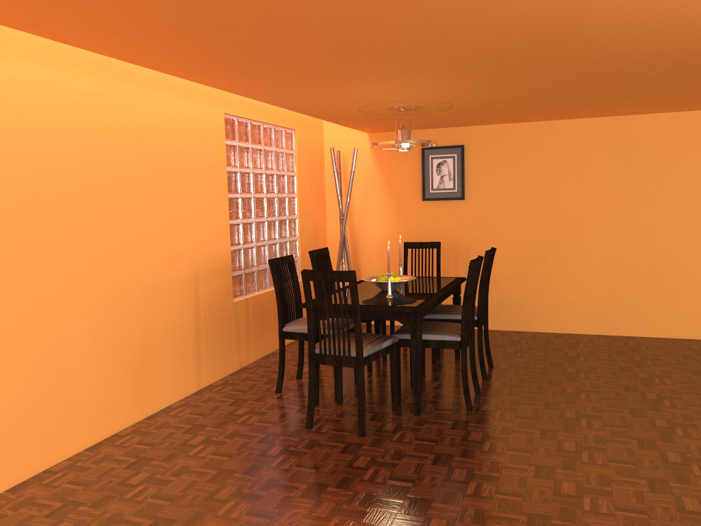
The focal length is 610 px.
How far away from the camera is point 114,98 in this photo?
3012mm

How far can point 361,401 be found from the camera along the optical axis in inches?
115

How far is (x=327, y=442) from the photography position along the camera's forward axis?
285cm

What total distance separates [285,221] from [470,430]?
2472mm

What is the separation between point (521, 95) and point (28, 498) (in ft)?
10.5

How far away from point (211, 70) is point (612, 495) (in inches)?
93.8

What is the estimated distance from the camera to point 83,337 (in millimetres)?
2831

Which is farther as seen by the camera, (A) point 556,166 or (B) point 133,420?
(A) point 556,166

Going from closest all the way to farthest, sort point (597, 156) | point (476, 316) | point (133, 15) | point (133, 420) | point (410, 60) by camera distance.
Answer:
point (133, 15) → point (410, 60) → point (133, 420) → point (476, 316) → point (597, 156)

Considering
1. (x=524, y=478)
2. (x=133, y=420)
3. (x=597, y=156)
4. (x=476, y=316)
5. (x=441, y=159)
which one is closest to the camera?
(x=524, y=478)

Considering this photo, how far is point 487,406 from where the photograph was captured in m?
3.28

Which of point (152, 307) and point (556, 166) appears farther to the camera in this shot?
point (556, 166)

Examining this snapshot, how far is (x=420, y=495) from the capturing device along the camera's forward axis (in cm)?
231

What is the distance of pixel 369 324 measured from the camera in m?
3.96

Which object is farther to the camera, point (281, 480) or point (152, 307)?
point (152, 307)

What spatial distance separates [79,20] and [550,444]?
99.1 inches

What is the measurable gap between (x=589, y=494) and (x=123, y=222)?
245 centimetres

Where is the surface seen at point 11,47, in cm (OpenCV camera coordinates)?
(-137, -87, 246)

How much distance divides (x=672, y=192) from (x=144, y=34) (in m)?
4.02

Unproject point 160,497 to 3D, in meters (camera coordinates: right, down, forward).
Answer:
(-0.74, 0.91, 2.36)

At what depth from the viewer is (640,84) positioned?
10.9 feet

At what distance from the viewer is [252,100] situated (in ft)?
14.1

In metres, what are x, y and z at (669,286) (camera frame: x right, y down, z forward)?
(2.45, 0.18, 4.66)
